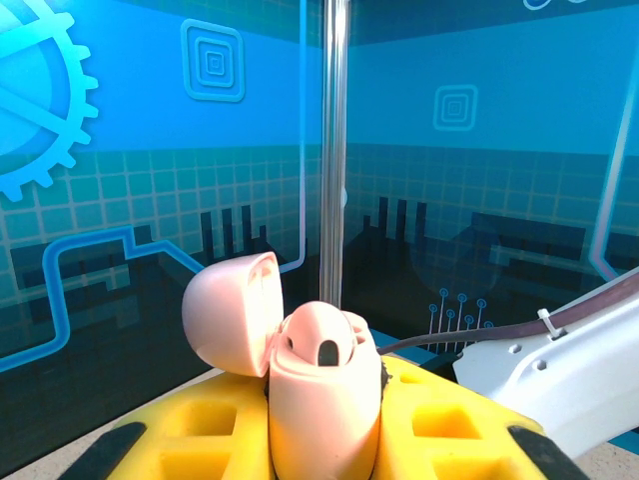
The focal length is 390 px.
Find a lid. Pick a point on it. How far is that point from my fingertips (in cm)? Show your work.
Where the fingertips would meet: pixel (324, 382), depth ≈ 9.3 cm
Lid: pixel (236, 315), depth ≈ 6.9 cm
Forward = object depth - fingertip depth = 6.9 - 9.3 = -2.4 cm
Right of the fingertips ≈ -1.6 cm
Down from the fingertips ≈ -2.1 cm
Total distance = √(forward² + right² + down²) = √((-2.4)² + (-1.6)² + (-2.1)²) = 3.6 cm
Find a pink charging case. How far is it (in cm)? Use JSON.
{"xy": [321, 401], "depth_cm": 6.3}
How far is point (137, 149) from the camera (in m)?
0.56
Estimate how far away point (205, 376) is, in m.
0.70
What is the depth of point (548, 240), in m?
0.62
